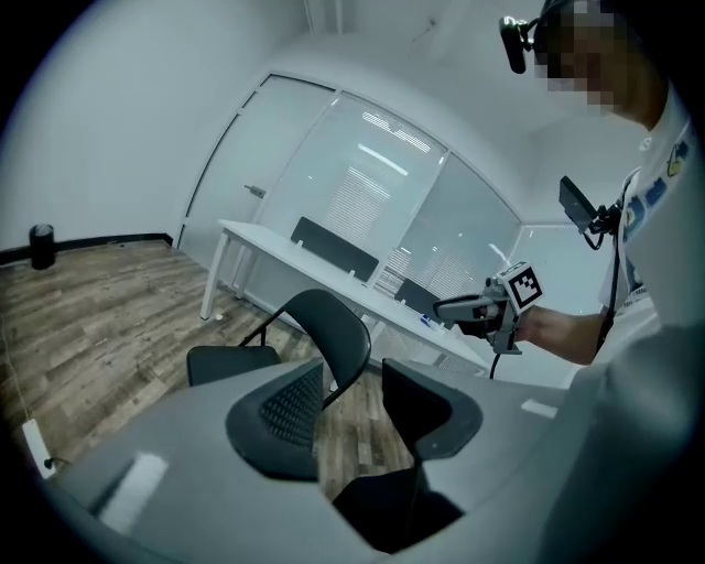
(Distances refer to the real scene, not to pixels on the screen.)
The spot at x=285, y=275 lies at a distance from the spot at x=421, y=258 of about 130 centimeters.
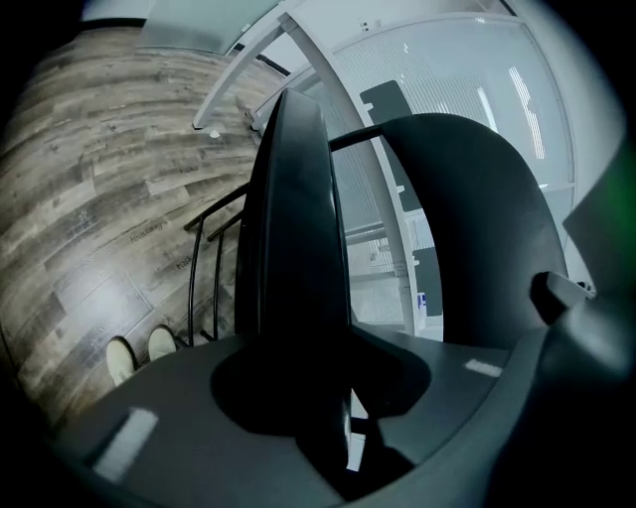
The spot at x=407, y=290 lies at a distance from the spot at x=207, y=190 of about 104 centimeters.
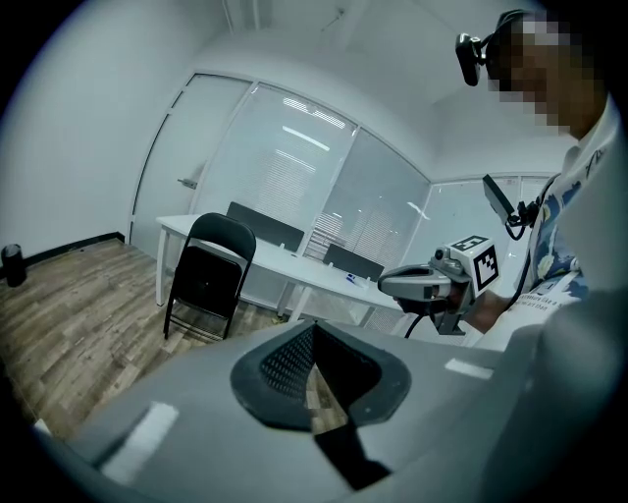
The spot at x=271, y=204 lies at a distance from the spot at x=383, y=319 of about 190 centimeters.
